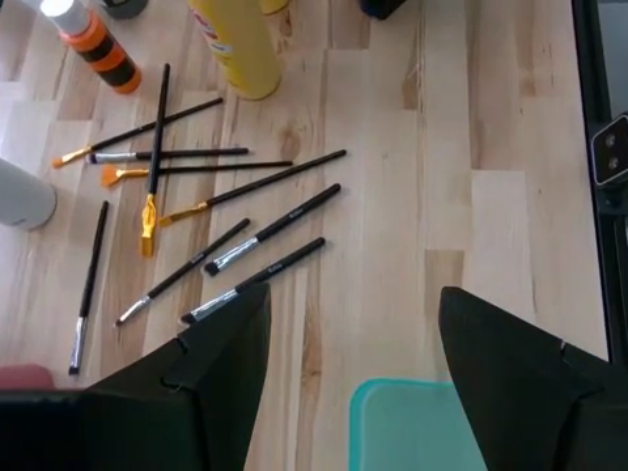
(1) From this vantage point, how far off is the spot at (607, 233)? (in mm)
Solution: Somewhere near 329 mm.
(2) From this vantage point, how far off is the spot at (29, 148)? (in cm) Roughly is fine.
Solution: Maybe 41 cm.
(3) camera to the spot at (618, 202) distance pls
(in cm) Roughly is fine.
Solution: 32 cm from the camera.
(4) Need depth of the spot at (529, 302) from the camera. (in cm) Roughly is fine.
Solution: 32 cm from the camera.
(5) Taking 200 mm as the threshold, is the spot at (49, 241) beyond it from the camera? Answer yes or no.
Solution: yes
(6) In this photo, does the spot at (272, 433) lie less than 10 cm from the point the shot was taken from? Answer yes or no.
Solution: no
